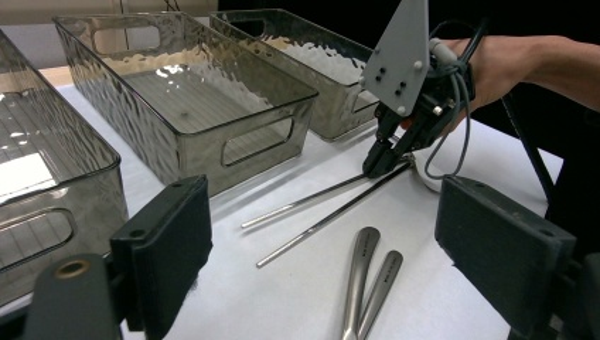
Along the camera's viewing axis, point (220,203) is twenty-seven centimetres out.
In camera coordinates, point (145,34) has a depth of forty centimetres.
Point (145,34) and point (220,203) sit about twenty-eight centimetres from each other.
From the viewpoint of this photo, point (456,65) is twenty-two centimetres away.
The range from the camera to point (239,67) is thirty-eight centimetres.
Judging by eye, point (101,234) is twenty centimetres from the camera.
The distance from the camera to point (188,47) is forty-four centimetres.
